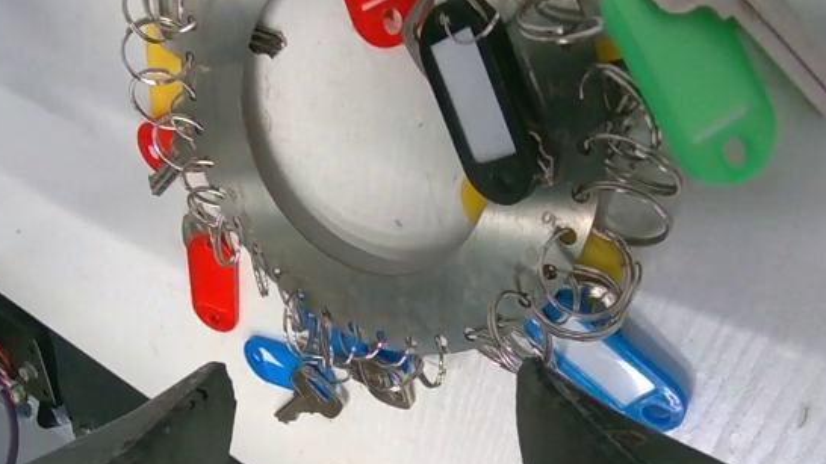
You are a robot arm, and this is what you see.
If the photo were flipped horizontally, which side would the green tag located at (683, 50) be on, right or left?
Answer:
left
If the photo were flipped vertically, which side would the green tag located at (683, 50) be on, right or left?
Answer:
right
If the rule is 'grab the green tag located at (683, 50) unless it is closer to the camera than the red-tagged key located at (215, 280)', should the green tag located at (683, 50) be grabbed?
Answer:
no
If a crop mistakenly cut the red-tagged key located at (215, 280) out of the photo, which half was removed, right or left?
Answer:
left
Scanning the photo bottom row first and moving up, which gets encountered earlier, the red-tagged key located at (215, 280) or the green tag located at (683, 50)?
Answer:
the red-tagged key
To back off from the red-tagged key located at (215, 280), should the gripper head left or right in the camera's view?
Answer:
right
